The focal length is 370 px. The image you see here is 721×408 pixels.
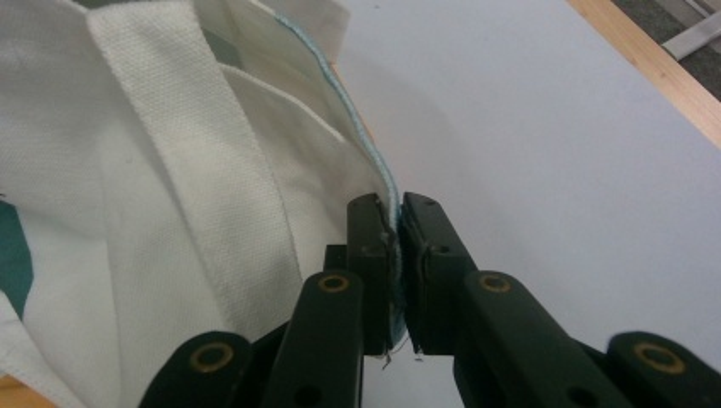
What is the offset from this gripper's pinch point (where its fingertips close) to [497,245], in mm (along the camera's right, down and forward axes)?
(71, 15, 100)

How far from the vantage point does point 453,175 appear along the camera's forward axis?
0.737 ft

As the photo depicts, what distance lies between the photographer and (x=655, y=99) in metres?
0.254

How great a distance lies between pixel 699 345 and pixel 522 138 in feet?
0.491

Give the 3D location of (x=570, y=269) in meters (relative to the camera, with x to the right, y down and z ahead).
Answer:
(0.121, 0.037, 0.210)

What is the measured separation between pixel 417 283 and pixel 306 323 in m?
0.030

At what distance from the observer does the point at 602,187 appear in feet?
0.749

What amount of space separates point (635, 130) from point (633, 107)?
18mm

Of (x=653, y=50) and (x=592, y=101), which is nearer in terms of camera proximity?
(x=592, y=101)

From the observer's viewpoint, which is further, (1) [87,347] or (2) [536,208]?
(2) [536,208]

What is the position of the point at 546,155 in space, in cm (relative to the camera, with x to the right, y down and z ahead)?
(11.9, -3.1, 23.3)

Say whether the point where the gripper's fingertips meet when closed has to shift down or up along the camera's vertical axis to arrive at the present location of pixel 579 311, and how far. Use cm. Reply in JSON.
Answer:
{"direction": "down", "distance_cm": 5.1}

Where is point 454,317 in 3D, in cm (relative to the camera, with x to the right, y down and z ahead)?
(2.0, 2.3, 7.6)

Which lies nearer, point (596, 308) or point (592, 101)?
point (596, 308)

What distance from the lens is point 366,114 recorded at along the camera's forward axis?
0.769 ft

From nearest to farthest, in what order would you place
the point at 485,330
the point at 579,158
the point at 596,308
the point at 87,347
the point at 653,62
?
the point at 485,330
the point at 87,347
the point at 596,308
the point at 579,158
the point at 653,62

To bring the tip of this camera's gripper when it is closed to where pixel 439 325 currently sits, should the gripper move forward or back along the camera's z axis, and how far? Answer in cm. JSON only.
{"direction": "back", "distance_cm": 3.4}

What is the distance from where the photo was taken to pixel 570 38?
0.267 m

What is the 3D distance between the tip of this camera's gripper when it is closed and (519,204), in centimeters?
14.0

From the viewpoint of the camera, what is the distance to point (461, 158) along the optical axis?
22.9 centimetres

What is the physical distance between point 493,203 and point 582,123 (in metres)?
0.089

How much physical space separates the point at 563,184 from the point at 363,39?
16.2cm

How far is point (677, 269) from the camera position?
0.215 m

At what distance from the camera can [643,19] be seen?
1160mm

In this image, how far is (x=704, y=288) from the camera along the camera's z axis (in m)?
0.212

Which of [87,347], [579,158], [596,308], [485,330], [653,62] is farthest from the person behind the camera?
[653,62]

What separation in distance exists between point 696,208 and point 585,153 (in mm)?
74
